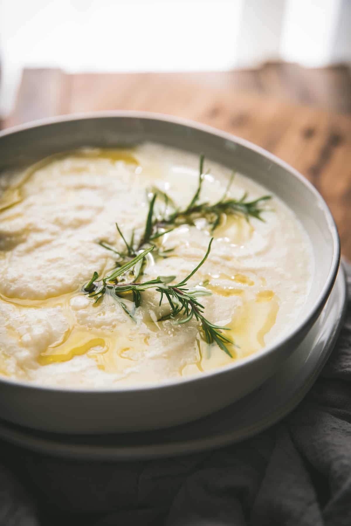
Who's farther from the camera here, the surface at 69,235 or the rosemary sprig located at 171,293? -> the surface at 69,235
Is the surface at 58,367 nearer than 50cm to the camera or not? (Y/N) -> Y
distance camera the surface at 0,300 -> 38.9cm
Distance of the surface at 201,214 from the lens? -> 44.8cm
Give me the direct distance from the surface at 201,214 to the rosemary sprig located at 171,293. -> 9.2cm
Taking depth into account, what's the distance between the surface at 58,367 and the surface at 69,235? -> 9.5cm
